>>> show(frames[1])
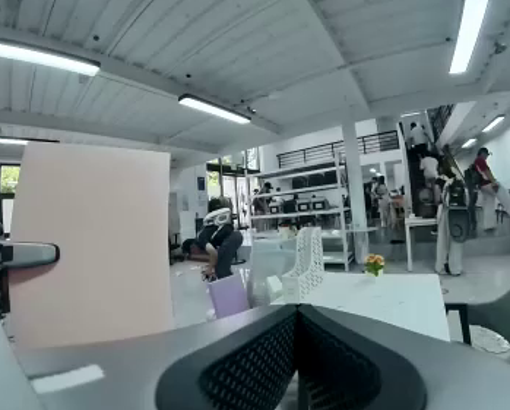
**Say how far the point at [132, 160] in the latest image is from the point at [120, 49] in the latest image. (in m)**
About 2.5 meters apart.

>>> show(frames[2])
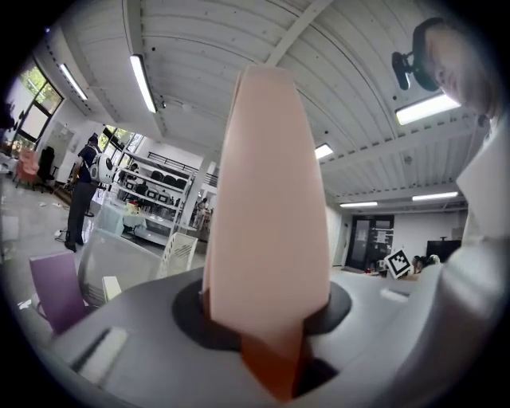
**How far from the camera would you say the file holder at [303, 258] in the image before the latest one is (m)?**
Depth: 1.0 meters.

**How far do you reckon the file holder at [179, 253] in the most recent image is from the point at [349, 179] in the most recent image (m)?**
Around 3.7 meters, point to point.

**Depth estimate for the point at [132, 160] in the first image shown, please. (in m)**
That's 0.3 meters.

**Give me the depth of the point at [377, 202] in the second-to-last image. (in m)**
It's roughly 5.4 meters from the lens.

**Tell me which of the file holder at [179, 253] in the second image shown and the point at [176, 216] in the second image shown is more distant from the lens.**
The point at [176, 216] in the second image shown is deeper.

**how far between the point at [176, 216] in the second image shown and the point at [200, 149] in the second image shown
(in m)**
The distance is about 2.0 meters.

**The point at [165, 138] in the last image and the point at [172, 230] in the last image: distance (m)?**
Around 2.6 meters, point to point.

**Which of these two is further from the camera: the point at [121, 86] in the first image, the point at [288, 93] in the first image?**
I think the point at [288, 93] in the first image.

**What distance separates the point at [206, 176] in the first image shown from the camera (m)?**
I'd say 6.1 meters.

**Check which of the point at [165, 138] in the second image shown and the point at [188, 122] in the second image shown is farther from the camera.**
The point at [165, 138] in the second image shown is more distant.

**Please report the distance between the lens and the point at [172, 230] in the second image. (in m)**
It's 2.3 meters away.

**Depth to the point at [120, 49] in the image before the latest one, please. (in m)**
The depth is 1.9 meters.

